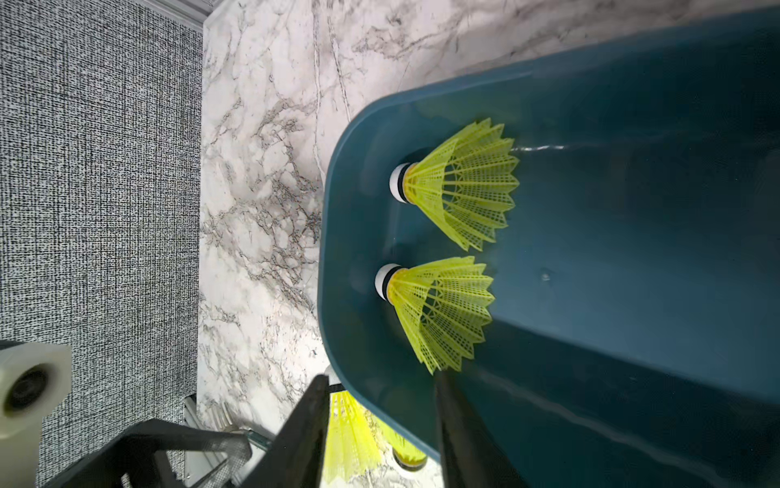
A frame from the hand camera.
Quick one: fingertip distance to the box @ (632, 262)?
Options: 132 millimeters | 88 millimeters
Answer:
132 millimeters
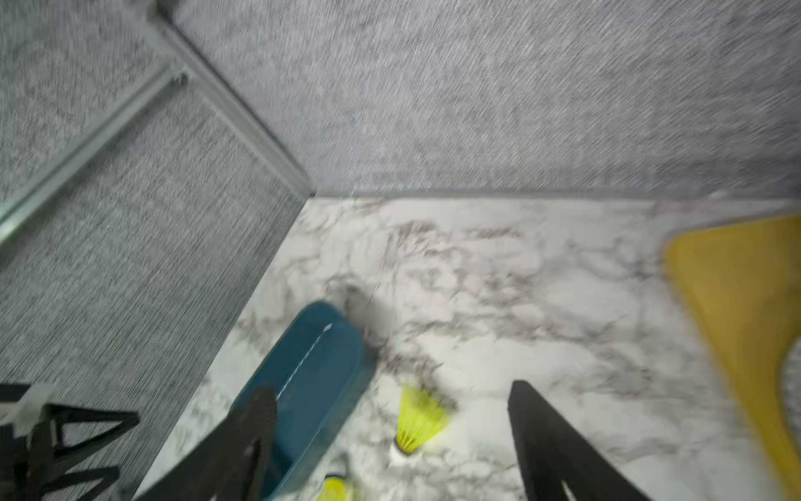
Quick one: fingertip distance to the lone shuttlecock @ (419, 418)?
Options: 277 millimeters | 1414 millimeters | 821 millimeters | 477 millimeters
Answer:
277 millimeters
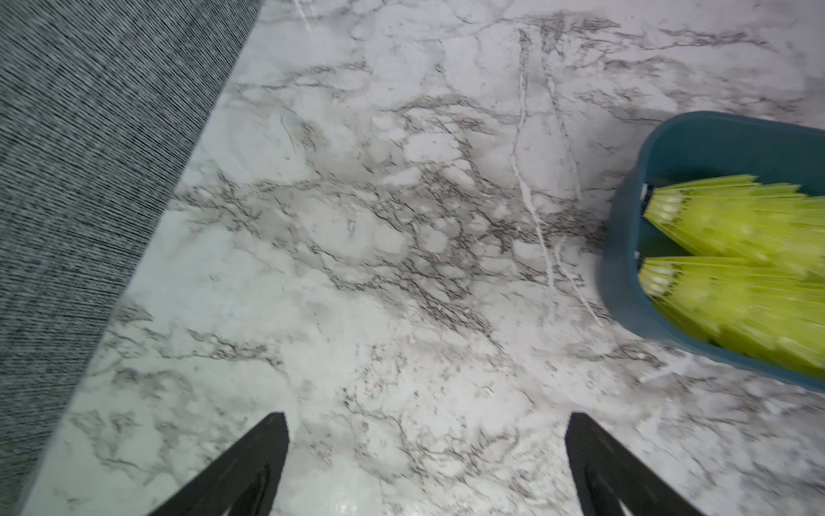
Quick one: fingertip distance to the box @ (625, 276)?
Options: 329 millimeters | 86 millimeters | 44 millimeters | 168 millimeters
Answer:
168 millimeters
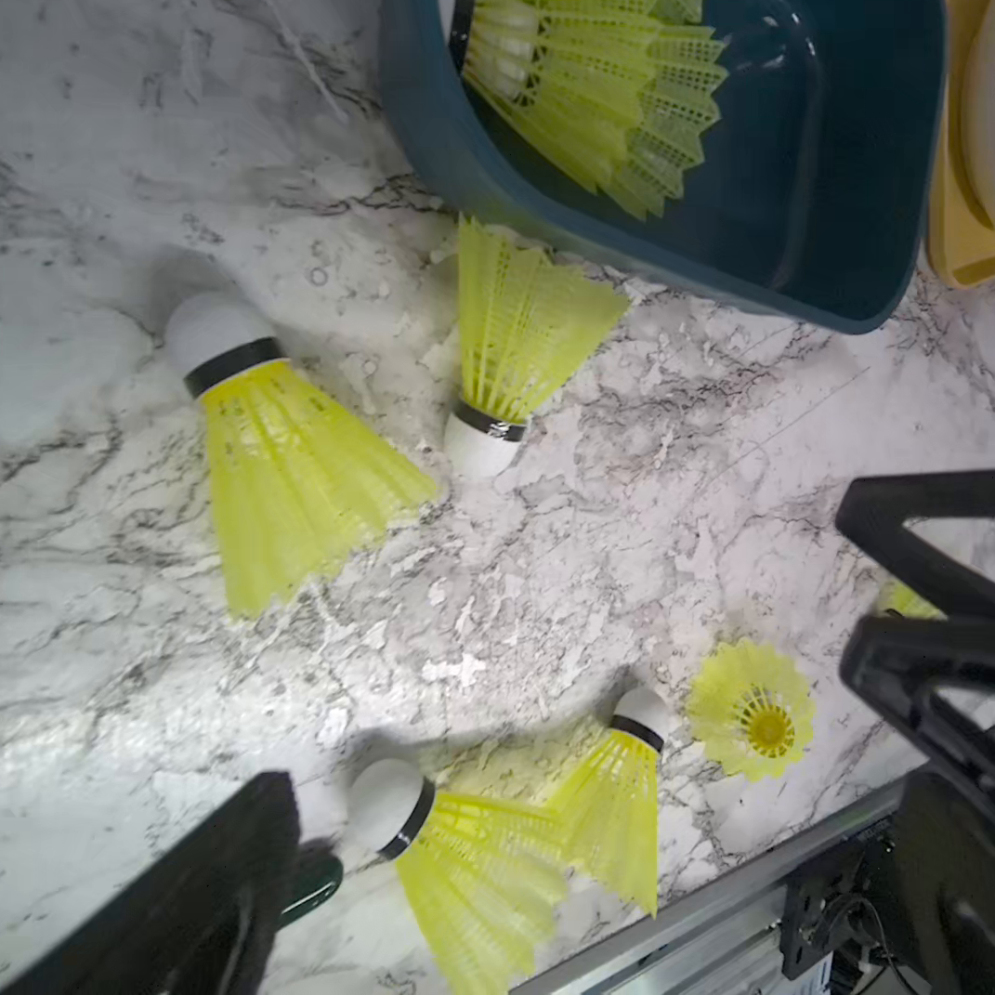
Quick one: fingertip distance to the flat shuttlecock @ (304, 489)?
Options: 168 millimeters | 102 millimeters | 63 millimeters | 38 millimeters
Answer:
102 millimeters
